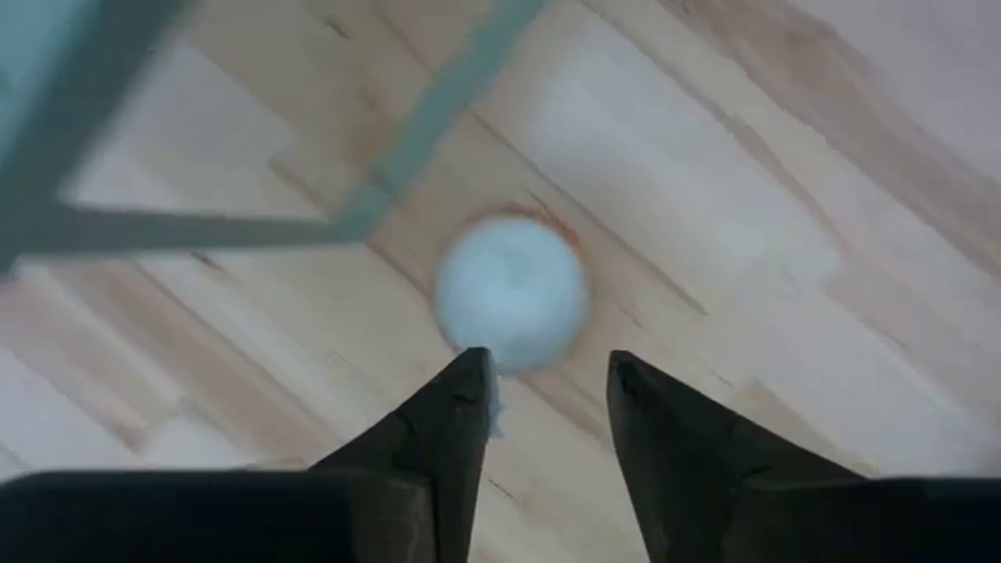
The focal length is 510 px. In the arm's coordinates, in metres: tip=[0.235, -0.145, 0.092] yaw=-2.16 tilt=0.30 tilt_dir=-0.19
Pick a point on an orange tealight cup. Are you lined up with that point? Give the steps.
Orange tealight cup: pixel (512, 293)
Going straight down, the gripper lands at: (554, 318)
Error right in the image ≈ -0.016 m
Error up in the image ≈ 0.009 m
Image right, in the arm's axes = (cos(yaw), sin(yaw)) = (cos(-2.16), sin(-2.16)) = (-0.556, -0.831)
Image up, in the arm's axes = (-sin(yaw), cos(yaw)) = (0.831, -0.556)
Move = error right × image right + error up × image up = -0.016 × (-0.556, -0.831) + 0.009 × (0.831, -0.556) = (0.016, 0.008) m
Target = tip + move = (0.235, -0.145) + (0.016, 0.008) = (0.251, -0.137) m
Length of the move = √(0.016² + 0.008²) = 0.018 m
Lined up (within 0.02 m)? 0.018 < 0.02, so yes
